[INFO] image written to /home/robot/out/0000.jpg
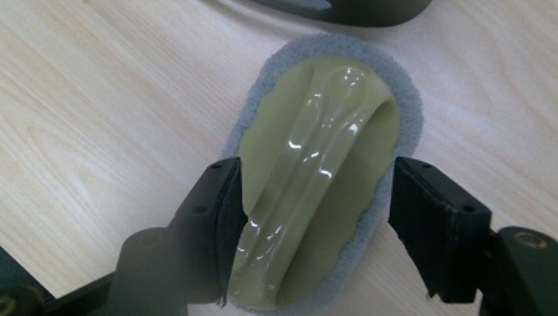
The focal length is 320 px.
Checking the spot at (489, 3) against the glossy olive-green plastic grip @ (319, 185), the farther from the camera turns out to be the spot at (489, 3).
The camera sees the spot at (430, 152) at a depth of 0.159 metres.
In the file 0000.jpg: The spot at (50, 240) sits 0.195 metres from the camera.
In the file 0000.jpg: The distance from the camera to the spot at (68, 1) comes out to 0.184 metres.
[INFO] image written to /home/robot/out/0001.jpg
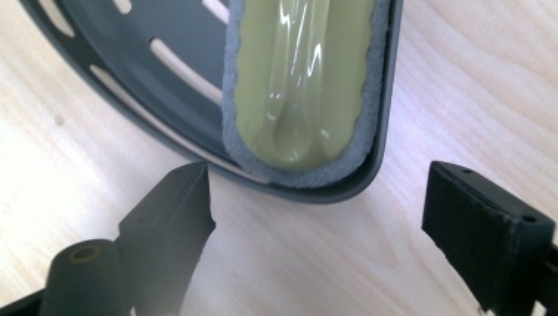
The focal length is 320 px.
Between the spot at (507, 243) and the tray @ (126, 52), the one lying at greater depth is the tray @ (126, 52).
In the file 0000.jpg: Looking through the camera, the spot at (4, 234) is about 0.200 metres away.
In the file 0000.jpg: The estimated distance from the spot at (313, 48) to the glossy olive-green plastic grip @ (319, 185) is 0.066 metres.
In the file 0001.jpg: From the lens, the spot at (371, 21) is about 0.152 metres away.
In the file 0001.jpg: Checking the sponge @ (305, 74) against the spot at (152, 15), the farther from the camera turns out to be the spot at (152, 15).
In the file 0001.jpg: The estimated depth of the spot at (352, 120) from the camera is 0.153 metres.
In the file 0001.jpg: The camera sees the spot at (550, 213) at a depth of 0.178 metres.
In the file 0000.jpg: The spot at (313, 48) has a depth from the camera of 0.148 metres.
